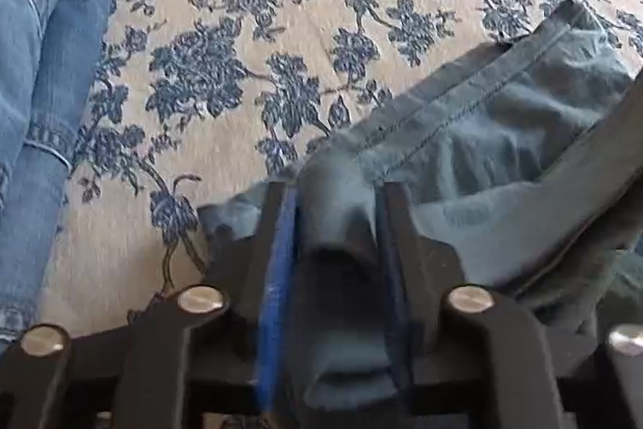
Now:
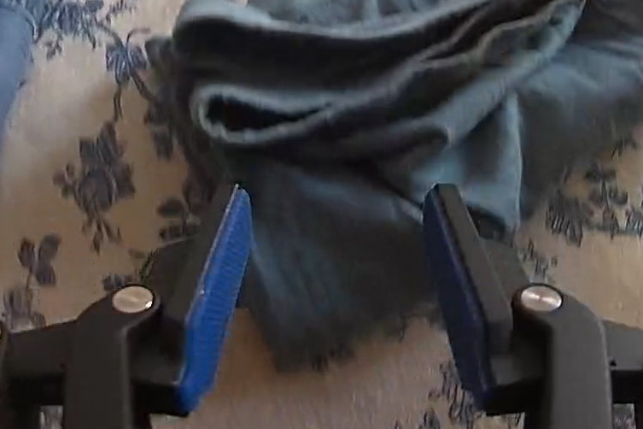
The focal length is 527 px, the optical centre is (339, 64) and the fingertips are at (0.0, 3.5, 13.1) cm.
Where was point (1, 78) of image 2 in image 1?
[35, 237]
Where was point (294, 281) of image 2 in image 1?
out of view
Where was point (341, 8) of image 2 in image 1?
[413, 172]
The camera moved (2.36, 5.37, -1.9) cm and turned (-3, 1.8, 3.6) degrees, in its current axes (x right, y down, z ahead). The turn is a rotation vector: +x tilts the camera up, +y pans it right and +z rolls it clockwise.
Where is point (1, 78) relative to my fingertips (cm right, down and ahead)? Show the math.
In image 1: (35, 237)
Lens distortion: too large to triangulate
Estimated depth ≈ 17.2 cm
Right of the camera ≈ -13.0 cm
Down from the camera ≈ 0.5 cm
From the fingertips = (right, down, depth) - fingertips = (-13.0, 0.5, 17.2) - (0.0, 3.5, 13.1) = (-13.0, -3.0, 4.1) cm
Would the fingertips close on that exact spot? no
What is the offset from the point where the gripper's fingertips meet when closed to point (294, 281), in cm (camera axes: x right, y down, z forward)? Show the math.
In image 1: out of view, so can't triangulate
Estimated depth ≈ 13.3 cm
Right of the camera ≈ -1.2 cm
Down from the camera ≈ 5.8 cm
From the fingertips = (right, down, depth) - fingertips = (-1.2, 5.8, 13.3) - (0.0, 3.5, 13.1) = (-1.2, 2.3, 0.2) cm
Would the fingertips close on that exact spot? no
